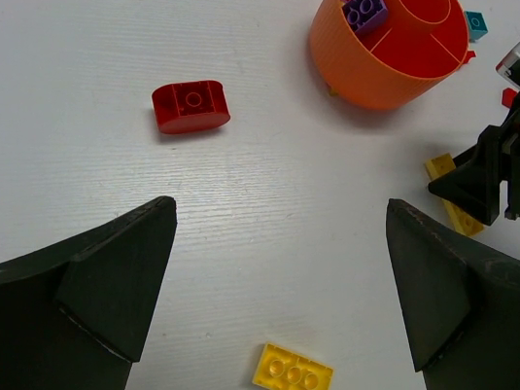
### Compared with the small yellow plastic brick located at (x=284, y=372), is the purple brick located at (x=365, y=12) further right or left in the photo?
right

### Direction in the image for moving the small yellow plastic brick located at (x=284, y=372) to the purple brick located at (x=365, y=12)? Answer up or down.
up

